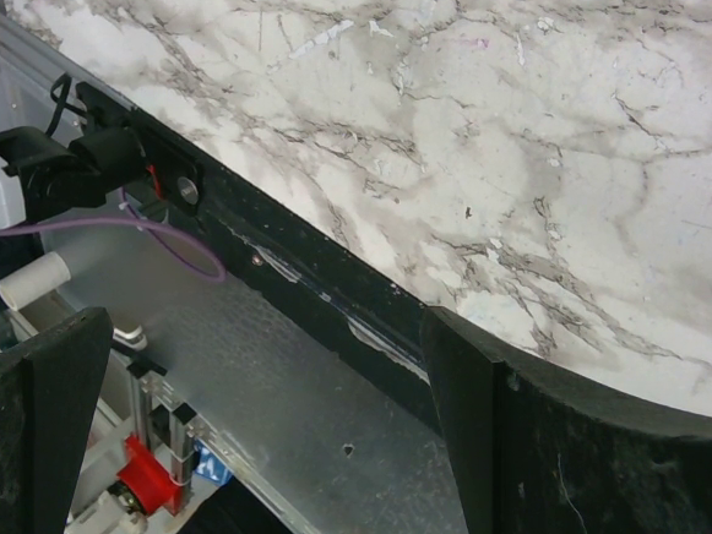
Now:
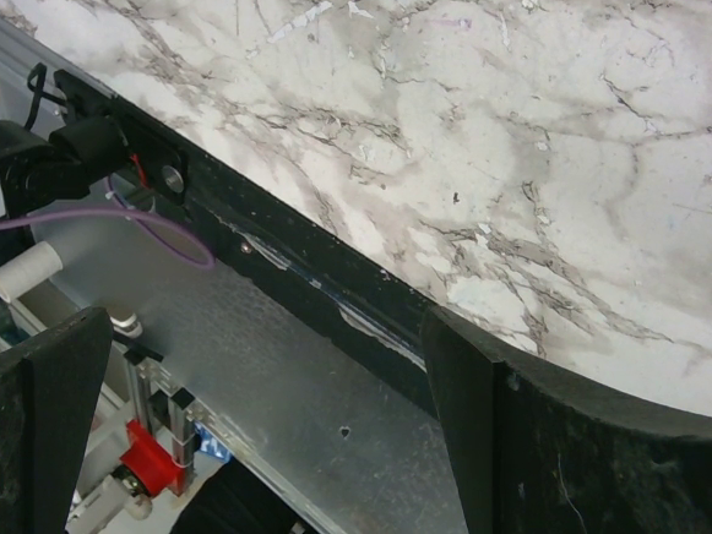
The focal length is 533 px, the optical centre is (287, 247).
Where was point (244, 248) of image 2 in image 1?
[255, 260]
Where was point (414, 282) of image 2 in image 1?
[424, 296]
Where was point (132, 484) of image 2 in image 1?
[128, 501]
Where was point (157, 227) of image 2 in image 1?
[169, 237]
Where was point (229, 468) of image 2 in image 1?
[227, 489]
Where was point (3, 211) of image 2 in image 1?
[23, 217]
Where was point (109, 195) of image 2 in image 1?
[123, 205]
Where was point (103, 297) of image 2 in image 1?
[109, 308]
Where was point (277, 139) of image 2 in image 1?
[294, 152]
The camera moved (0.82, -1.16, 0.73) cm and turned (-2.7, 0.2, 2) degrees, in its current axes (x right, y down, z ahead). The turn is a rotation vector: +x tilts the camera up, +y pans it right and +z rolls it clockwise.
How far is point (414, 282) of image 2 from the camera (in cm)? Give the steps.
In image 1: (424, 296)
Lens distortion: small
With the camera's turn undone = (424, 296) rotated by (2.7, -0.2, -2) degrees = (423, 266)
Shift in y = 266 - 282 = -16 px
Pixels from centre = 266 - 247 = 19 px
Depth = (focal length * move down - pixels from centre * move ahead) / shift = (533 * (-1.16) - 19 * 0.73) / (-16) = (-618.28 - 13.87) / (-16) = -632.15 / (-16) = 39.5 cm
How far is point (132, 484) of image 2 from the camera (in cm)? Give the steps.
In image 1: (128, 501)
Lens distortion: small
With the camera's turn undone = (128, 501) rotated by (2.7, -0.2, -2) degrees = (138, 476)
Shift in y = 476 - 484 = -8 px, too small to triangulate
Depth by eye ≈ 105.3 cm
